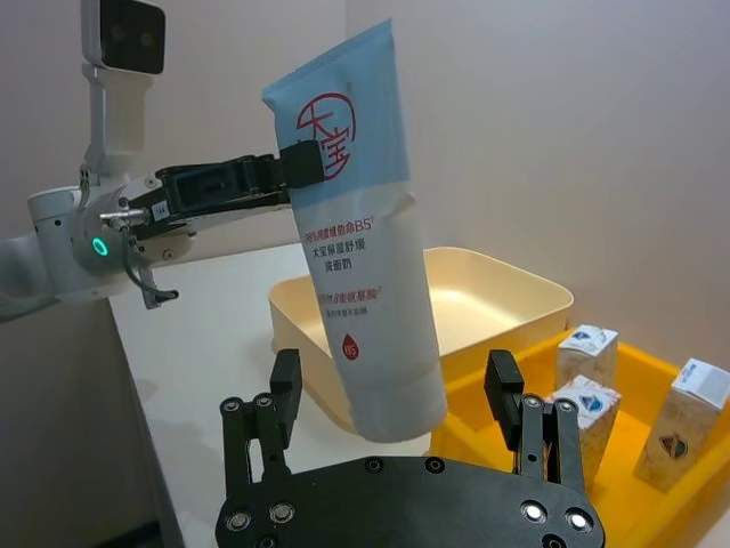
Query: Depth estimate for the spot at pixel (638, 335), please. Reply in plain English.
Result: The spot at pixel (638, 335) lies at roughly 523mm from the camera.
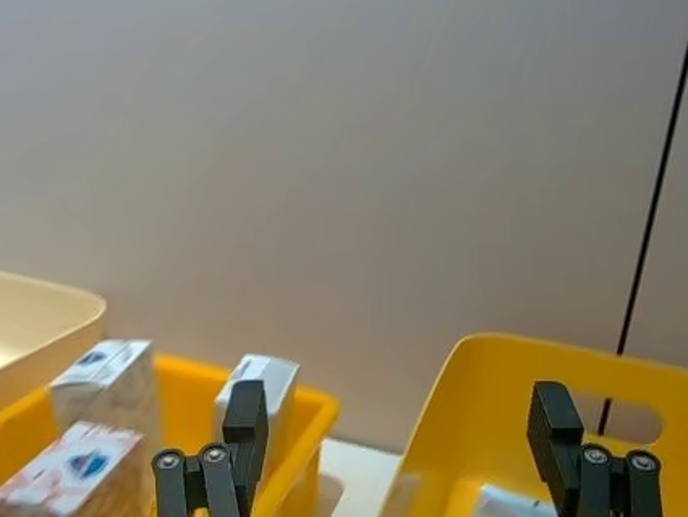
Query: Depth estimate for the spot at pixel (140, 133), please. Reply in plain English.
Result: The spot at pixel (140, 133) lies at roughly 491mm from the camera.
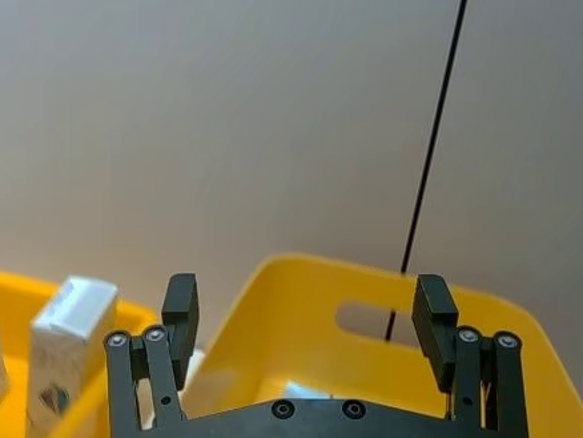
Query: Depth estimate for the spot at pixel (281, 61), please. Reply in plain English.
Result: The spot at pixel (281, 61) lies at roughly 381mm from the camera.
